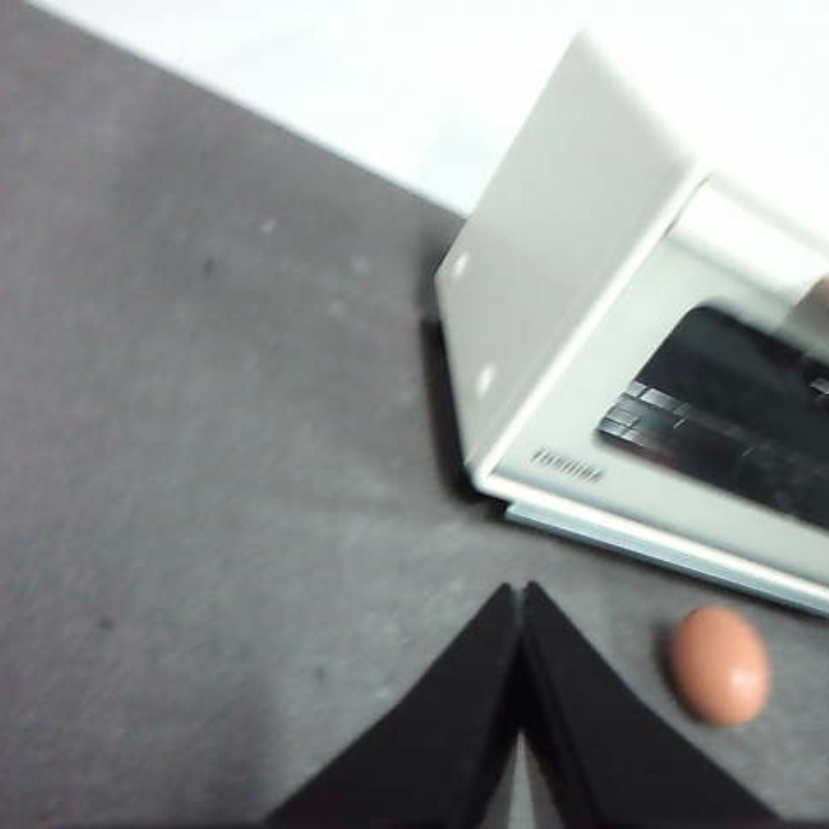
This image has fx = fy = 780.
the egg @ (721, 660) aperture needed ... 5 cm
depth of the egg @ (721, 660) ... 37 cm
